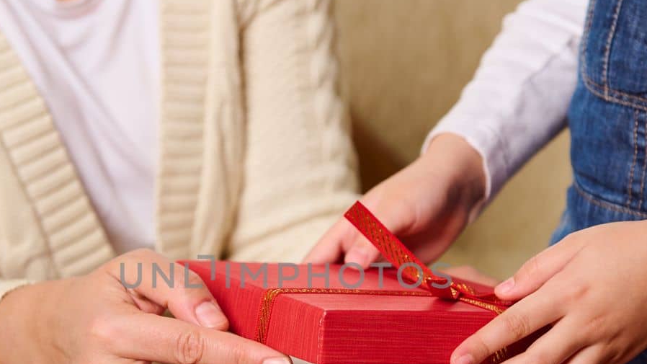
Operator: How far does the red box lid near 344,313 lie from the point of view of this shot?
Robot: 704 millimeters
Operator: For the log: distance between pixel 161,336 and the red box lid near 344,313?
Robot: 119 millimeters
Operator: From where this photo was taken, how far away is pixel 158,281?
Robot: 821 millimeters
Operator: What's the z-distance of pixel 609,243 from the camera?
Robot: 763 millimeters
Operator: the camera and pixel 127,299 less than 1000 millimeters apart? Reply YES or NO.
Robot: YES
Operator: does the camera sit more than 1000 millimeters from pixel 161,336
Reply YES or NO.
Robot: NO
